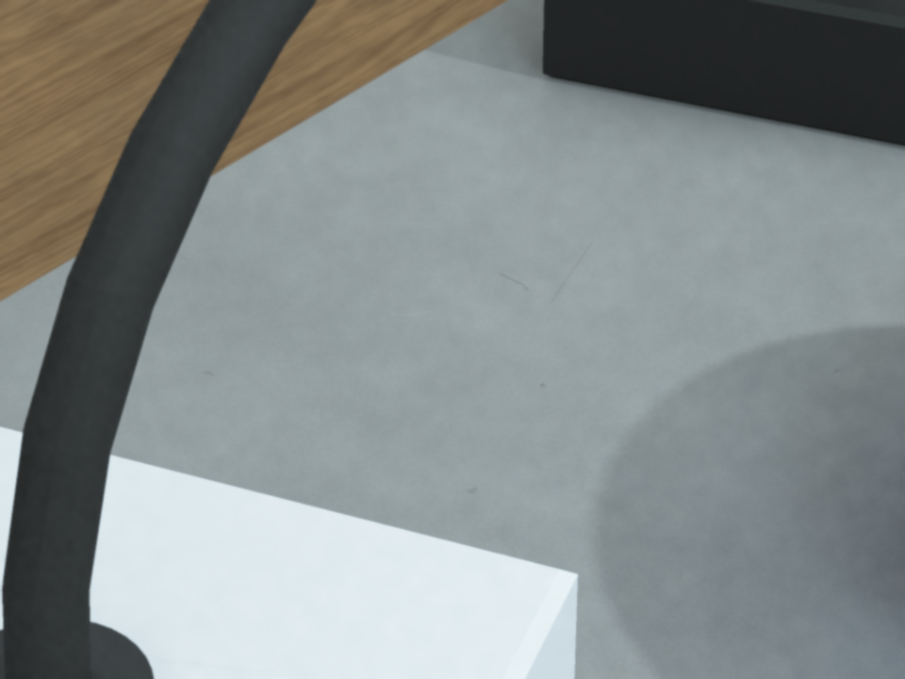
Camera distance of the spot at (651, 38)? [metres] -> 0.65 m
Give me the range from the camera to the spot at (899, 70). [metres] -> 0.63 m
In terms of distance to the camera, which is greater: the spot at (152, 196) or the spot at (614, 677)? -> The spot at (614, 677)
Estimate the camera's range to the spot at (858, 97). [metres] -> 0.64 m
hey which is further back, the spot at (85, 263) or the spot at (744, 24) -> The spot at (744, 24)
